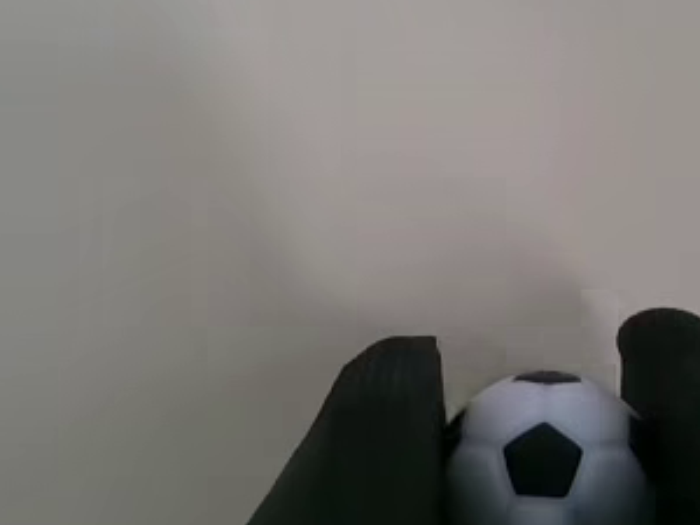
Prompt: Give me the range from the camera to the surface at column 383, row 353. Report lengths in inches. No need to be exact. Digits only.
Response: 3

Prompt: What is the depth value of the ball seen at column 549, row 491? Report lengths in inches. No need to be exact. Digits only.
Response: 3

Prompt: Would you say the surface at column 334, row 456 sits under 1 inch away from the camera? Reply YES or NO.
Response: NO

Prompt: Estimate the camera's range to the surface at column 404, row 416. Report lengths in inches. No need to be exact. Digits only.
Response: 3

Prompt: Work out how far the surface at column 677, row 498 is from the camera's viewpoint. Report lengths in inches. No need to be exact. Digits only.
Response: 3

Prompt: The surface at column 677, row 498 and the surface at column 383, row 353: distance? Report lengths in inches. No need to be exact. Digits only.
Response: 1

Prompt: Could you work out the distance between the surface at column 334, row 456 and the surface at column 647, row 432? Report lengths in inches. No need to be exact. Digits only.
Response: 1

